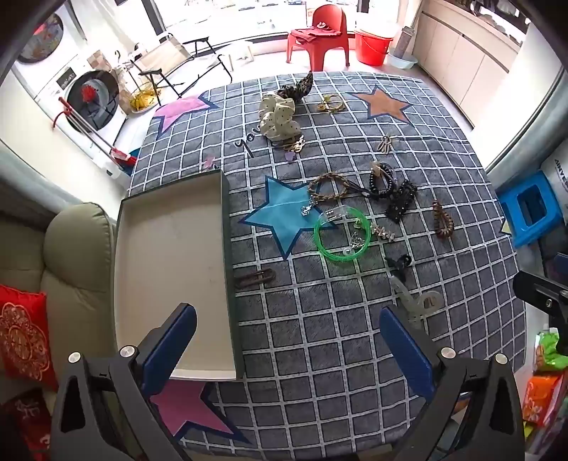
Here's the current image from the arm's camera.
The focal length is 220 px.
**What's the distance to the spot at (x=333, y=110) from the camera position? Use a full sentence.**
Relative to the camera, the spot at (x=333, y=110) sits at a depth of 38 centimeters.

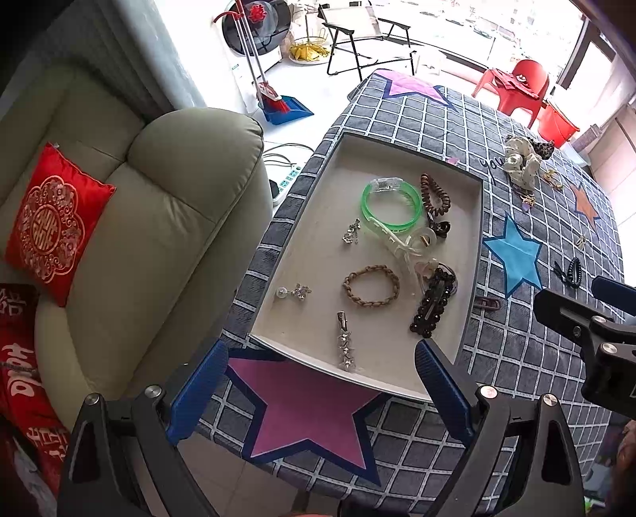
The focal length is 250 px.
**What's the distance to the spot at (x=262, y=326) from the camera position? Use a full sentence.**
Relative to the camera, the spot at (x=262, y=326) sits at a depth of 26 centimeters.

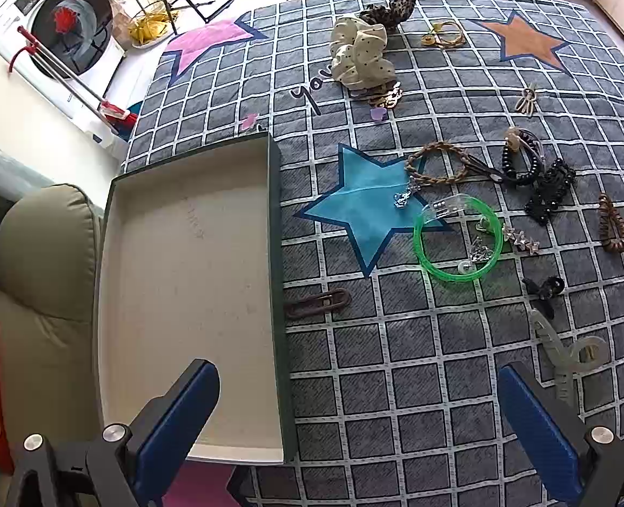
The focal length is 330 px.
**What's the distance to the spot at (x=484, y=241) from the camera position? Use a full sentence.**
Relative to the camera, the spot at (x=484, y=241) sits at a depth of 27 centimeters.

